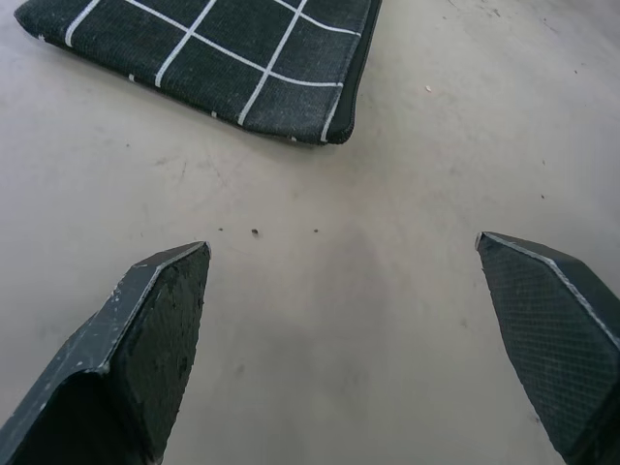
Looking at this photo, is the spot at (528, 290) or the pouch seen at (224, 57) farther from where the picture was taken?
the pouch seen at (224, 57)
